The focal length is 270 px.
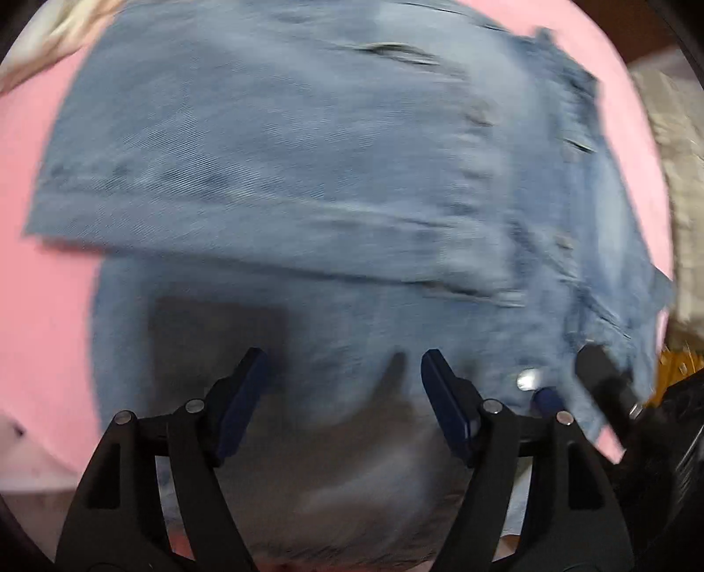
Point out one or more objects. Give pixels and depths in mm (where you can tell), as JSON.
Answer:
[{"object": "pale cloth", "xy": [66, 27]}, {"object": "pink bed sheet", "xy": [40, 286]}, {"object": "light blue denim jacket", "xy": [308, 154], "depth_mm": 130}]

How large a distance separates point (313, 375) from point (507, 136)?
0.733ft

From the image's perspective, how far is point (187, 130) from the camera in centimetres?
11.1

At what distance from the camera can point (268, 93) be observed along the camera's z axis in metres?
0.121

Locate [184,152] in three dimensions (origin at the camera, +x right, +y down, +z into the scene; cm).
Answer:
(-8.7, -7.1, 11.3)

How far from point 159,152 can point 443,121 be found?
17.5 cm

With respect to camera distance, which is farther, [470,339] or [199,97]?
[470,339]

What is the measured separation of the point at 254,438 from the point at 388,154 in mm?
183

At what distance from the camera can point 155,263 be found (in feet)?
0.378

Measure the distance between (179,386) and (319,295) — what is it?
9.5 cm

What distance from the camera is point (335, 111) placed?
13.1 cm

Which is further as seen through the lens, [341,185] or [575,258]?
[575,258]

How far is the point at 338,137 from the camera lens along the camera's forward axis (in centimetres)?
13.3

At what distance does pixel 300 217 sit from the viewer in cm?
13.2

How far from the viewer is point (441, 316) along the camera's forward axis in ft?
0.516

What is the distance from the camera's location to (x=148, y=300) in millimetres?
115

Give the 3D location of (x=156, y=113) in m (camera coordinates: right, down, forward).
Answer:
(-0.111, -0.100, 0.104)

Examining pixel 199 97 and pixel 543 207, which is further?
pixel 543 207
